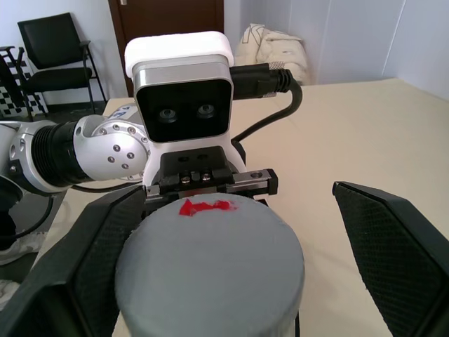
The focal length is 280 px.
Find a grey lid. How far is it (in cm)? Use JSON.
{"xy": [219, 273], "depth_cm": 6.7}
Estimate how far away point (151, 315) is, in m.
0.061
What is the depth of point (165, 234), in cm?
7.9
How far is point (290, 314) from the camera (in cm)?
6.2
